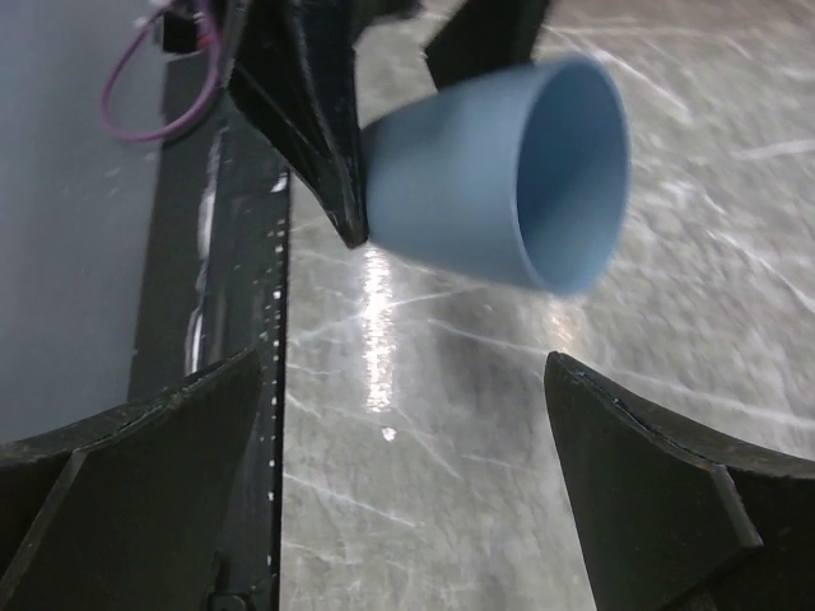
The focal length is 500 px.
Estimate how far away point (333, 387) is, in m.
0.345
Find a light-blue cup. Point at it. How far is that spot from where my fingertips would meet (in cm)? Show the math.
Where the fingertips would meet: at (399, 365), depth ~ 14.9 cm
Light-blue cup: at (499, 175), depth ~ 13.8 cm
Ahead = object depth - fingertip depth = 13.8 - 14.9 = -1.1 cm
Right of the fingertips ~ 2.8 cm
Down from the fingertips ~ -5.4 cm
Total distance = sqrt(ahead**2 + right**2 + down**2) = sqrt((-1.1)**2 + 2.8**2 + (-5.4)**2) = 6.2 cm
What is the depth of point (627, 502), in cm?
9.0
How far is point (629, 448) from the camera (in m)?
0.090
